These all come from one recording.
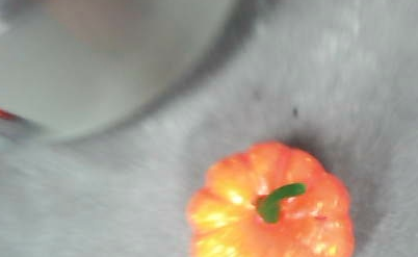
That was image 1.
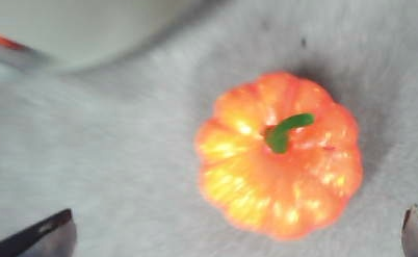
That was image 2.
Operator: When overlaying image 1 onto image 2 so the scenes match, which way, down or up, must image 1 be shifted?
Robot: up
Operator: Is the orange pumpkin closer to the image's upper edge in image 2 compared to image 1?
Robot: yes
